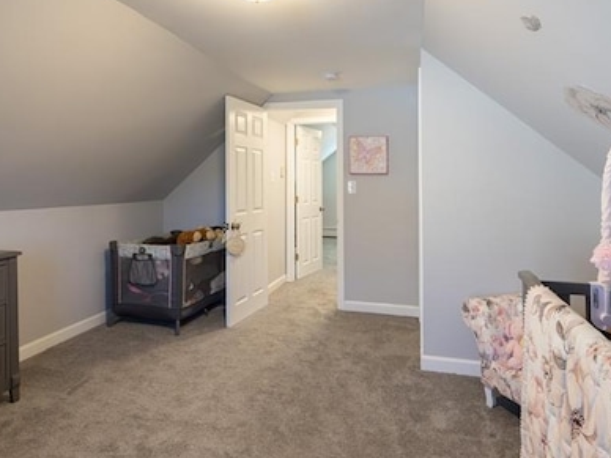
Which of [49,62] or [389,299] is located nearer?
[49,62]

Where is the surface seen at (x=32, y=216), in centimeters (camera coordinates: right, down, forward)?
(-193, -9, 303)

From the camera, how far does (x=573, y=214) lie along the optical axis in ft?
8.98

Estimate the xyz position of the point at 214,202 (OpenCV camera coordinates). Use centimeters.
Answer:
(-95, -28, 458)

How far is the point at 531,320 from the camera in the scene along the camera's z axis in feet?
4.96

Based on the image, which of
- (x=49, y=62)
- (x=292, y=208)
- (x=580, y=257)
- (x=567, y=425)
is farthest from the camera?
(x=292, y=208)

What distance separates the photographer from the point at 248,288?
4.02 m

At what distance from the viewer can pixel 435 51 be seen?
105 inches

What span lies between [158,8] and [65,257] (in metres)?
2.07

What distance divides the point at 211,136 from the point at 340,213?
1.42 meters

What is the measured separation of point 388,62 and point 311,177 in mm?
2852

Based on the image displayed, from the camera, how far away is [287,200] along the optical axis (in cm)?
532

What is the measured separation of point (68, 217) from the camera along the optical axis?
132 inches

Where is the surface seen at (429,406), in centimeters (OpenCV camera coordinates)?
(64, 94, 248)

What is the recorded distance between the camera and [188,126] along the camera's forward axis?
145 inches

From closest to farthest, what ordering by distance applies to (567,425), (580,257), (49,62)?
(567,425)
(49,62)
(580,257)

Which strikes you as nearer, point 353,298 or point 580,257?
point 580,257

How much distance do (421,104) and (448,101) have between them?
16 cm

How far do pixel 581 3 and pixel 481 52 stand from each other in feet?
2.80

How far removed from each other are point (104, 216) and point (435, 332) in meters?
2.78

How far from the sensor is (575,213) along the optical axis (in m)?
2.73

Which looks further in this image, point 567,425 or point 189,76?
point 189,76

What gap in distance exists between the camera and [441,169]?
2.85m
